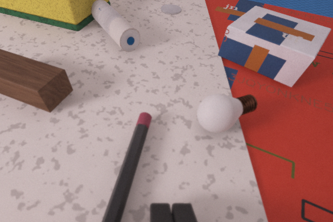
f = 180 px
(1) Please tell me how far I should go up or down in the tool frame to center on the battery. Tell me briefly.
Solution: Move 109 millimetres up.
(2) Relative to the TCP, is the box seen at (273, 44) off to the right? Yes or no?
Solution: yes
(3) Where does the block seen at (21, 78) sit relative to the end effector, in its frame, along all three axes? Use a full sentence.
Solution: Travel 91 millimetres to the left, 62 millimetres up and 51 millimetres forward.
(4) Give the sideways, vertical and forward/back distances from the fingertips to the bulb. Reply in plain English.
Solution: Looks like 32 millimetres to the right, 43 millimetres up and 30 millimetres forward.
